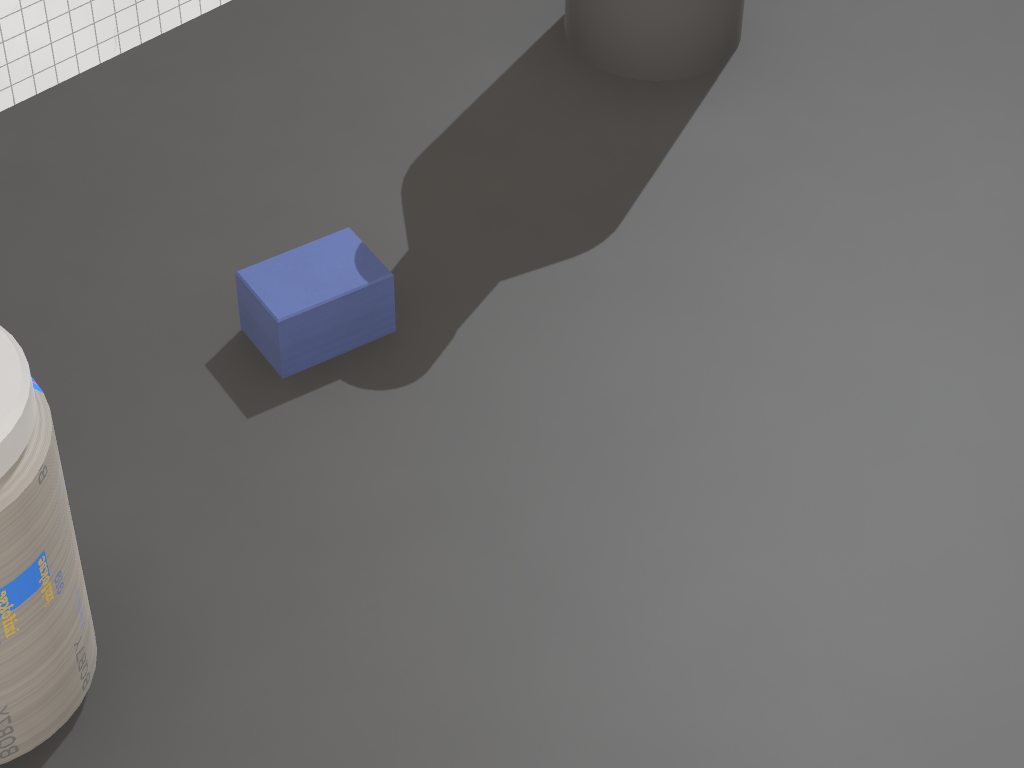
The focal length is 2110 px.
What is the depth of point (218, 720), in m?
0.64
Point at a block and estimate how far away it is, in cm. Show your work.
Pixel: (316, 302)
Edge pixels: (243, 331), (389, 271)
Apparent span = sqrt((389 - 243)**2 + (331 - 271)**2) = 158 px
Real span ~ 5.8 cm
Depth = focal length * real span / apparent span = 2110 * 5.8 / 158 = 77.5 cm
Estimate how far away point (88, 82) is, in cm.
87.4
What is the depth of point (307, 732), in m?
0.64
